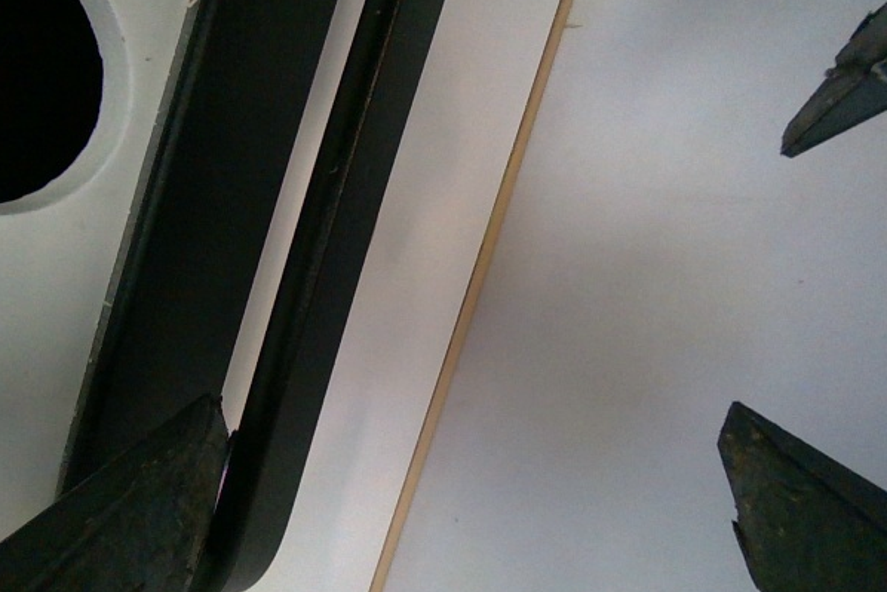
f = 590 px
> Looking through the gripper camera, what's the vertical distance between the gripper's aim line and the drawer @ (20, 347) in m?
Up 0.022 m
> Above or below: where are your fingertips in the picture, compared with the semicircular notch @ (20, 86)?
Below
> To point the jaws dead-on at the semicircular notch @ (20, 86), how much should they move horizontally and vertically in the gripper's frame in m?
Left 0.063 m and up 0.056 m
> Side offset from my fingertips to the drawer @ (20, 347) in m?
Left 0.066 m
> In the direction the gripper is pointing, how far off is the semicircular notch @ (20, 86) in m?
0.008 m
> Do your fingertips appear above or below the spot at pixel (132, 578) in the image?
Above
